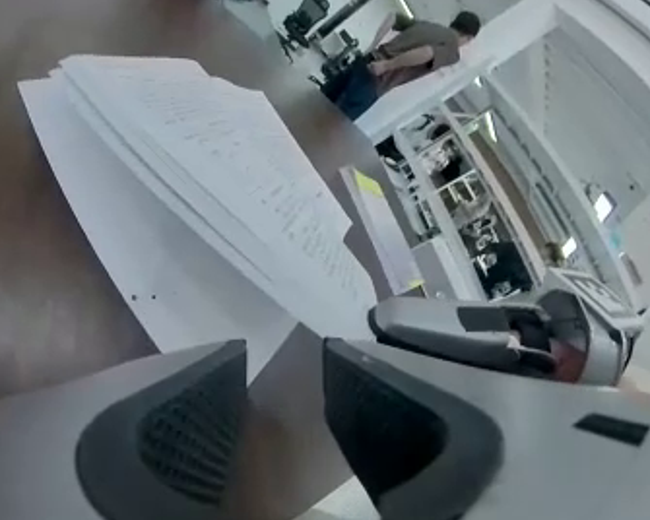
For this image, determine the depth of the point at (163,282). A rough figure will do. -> The camera is 17 cm from the point at (163,282).
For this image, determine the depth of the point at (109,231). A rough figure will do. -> The camera is 15 cm from the point at (109,231).
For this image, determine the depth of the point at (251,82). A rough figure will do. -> The camera is 41 cm from the point at (251,82).
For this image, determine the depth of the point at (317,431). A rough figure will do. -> The camera is 24 cm from the point at (317,431).
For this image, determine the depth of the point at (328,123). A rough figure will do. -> The camera is 66 cm from the point at (328,123).
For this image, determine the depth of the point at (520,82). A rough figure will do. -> The camera is 318 cm from the point at (520,82).
